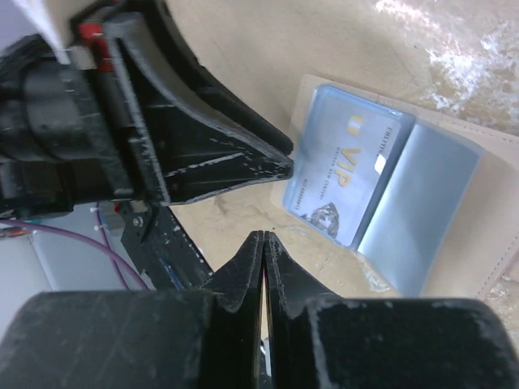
Does the pale grey credit card need to be pushed right or left to be horizontally centred in the photo?
Left

What displacement of the pale card holder at (478, 246), in camera-frame left/right, up/down and forward/back, would make it coincide with the pale grey credit card at (350, 133)? In cm, please. Round it.
6 centimetres left, then 7 centimetres up, then 2 centimetres forward

